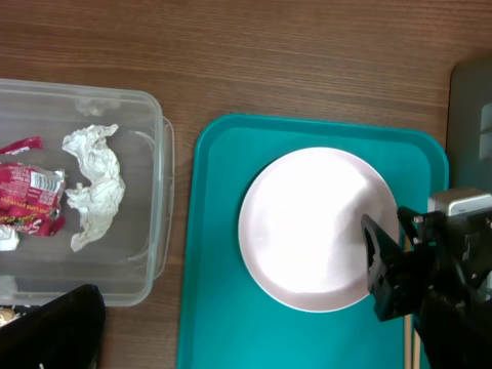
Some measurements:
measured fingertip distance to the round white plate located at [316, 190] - 307 mm
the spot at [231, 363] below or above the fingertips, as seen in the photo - below
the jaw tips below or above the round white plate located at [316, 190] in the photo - below
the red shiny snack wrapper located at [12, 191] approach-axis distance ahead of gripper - 241 mm
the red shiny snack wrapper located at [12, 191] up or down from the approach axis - down
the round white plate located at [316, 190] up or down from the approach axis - down
